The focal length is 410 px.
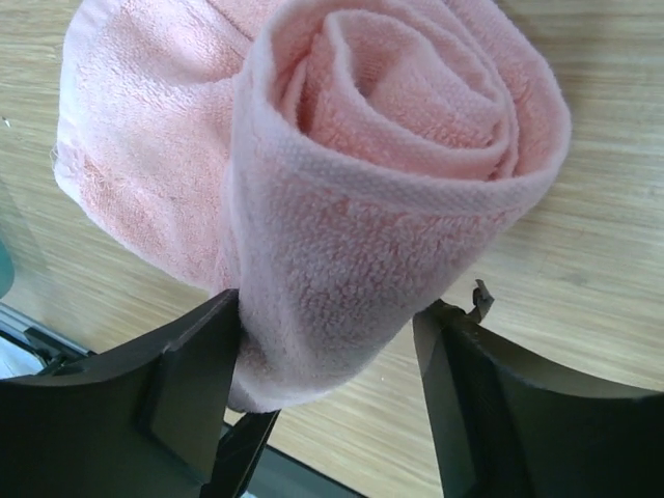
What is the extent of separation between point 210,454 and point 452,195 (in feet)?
0.308

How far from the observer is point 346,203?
0.093 meters

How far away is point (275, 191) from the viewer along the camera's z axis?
0.321 ft

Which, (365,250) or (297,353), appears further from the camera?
(297,353)

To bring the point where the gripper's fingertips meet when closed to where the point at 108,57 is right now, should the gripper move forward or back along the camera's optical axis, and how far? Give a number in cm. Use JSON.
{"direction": "forward", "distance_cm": 2.0}

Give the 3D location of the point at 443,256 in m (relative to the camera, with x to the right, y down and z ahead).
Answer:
(0.027, 0.002, 0.099)

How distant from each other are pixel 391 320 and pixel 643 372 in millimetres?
118

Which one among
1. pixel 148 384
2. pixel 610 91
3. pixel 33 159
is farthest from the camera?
pixel 33 159

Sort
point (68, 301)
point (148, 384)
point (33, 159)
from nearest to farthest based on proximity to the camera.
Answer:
point (148, 384) → point (33, 159) → point (68, 301)

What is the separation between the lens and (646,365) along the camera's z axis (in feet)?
0.510

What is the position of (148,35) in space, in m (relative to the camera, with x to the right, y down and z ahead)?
(-0.074, -0.086, 0.162)

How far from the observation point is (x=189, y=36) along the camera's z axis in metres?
0.157

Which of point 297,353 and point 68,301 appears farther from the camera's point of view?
point 68,301

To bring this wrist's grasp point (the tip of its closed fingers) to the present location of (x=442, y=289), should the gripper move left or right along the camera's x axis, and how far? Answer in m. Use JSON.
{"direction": "right", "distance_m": 0.032}

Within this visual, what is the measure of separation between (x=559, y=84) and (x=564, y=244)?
0.056 metres

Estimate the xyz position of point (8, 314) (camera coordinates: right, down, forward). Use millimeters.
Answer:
(-443, 90, 548)

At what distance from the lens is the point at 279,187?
0.317ft

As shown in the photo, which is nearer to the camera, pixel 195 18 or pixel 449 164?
pixel 449 164

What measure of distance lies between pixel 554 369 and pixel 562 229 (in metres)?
0.085

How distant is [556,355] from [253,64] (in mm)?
164

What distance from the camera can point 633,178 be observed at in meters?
0.127

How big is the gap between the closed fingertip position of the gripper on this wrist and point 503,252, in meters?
0.073

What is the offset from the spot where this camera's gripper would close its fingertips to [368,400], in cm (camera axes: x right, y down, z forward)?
(2.5, 7.7, 10.5)

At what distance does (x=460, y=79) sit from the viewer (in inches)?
4.09

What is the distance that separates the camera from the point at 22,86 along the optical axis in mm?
262

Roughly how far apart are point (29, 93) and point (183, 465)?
0.281 metres

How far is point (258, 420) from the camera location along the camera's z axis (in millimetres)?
177
